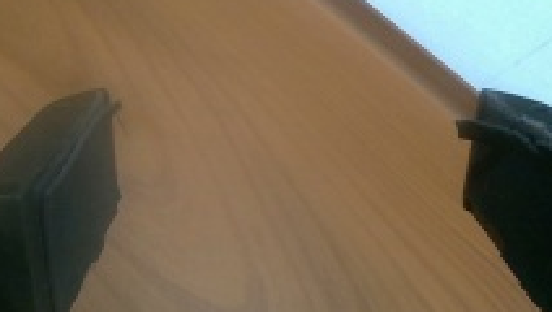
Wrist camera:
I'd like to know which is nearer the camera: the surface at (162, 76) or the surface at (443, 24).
The surface at (162, 76), I think.
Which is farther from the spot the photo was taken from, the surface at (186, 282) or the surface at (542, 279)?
I'd go with the surface at (186, 282).
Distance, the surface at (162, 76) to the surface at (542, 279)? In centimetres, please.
That's roughly 15.1 cm.
